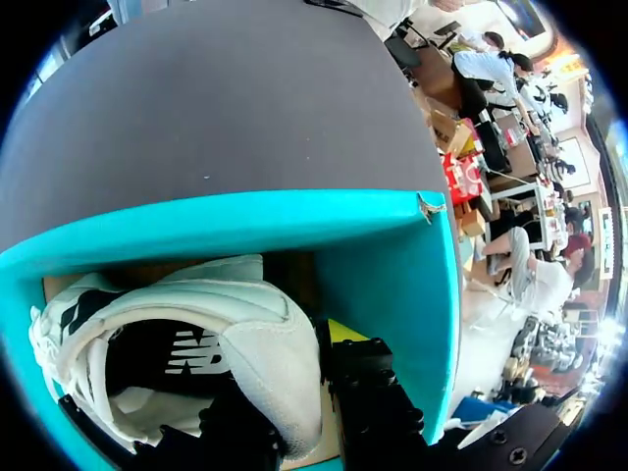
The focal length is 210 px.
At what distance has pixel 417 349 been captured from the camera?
6.8 cm

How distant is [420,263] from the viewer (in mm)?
65

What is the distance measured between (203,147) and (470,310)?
6.816ft

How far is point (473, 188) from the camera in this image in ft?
3.414

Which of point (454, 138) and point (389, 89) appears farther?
point (454, 138)

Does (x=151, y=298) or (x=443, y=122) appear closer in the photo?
(x=151, y=298)

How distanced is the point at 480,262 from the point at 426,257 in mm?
2102

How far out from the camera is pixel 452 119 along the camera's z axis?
95.1cm

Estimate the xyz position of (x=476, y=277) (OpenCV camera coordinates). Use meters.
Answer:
(1.495, 0.338, 1.438)

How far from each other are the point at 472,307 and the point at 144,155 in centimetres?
216.6

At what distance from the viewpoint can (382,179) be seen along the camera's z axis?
223 mm

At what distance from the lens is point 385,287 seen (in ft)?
0.285

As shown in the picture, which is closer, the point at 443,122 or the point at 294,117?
the point at 294,117

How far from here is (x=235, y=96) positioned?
0.180m

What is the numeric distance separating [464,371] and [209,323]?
2.405 m

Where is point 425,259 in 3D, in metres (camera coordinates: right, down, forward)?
(0.038, 0.007, 0.063)

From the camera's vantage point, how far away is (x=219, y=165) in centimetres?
17.0

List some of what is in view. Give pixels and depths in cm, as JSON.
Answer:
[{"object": "shoe", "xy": [227, 323], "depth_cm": 6.6}, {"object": "box", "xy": [383, 256], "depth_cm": 8.6}]
